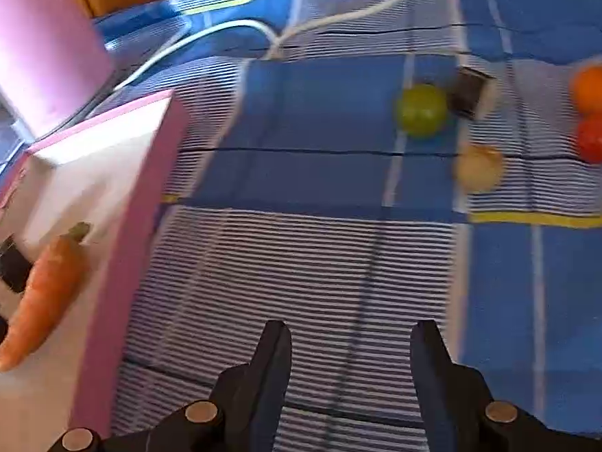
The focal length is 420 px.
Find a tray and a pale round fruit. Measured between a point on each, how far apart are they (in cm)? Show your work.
Tray: pixel (139, 221), depth ≈ 22.5 cm
Pale round fruit: pixel (479, 168), depth ≈ 20.8 cm
Offset across the image ≈ 19.1 cm
Depth offset = 22.5 - 20.8 = 1.7 cm
Distance = √(offset across the image² + depth offset²) = √(19.1² + 1.7²) = 19.2 cm
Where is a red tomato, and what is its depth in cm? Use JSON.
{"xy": [598, 138], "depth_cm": 20.3}
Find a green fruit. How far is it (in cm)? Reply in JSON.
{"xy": [420, 112], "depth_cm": 23.9}
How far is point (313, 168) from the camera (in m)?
0.255
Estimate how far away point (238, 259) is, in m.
0.219
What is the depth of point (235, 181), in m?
0.260
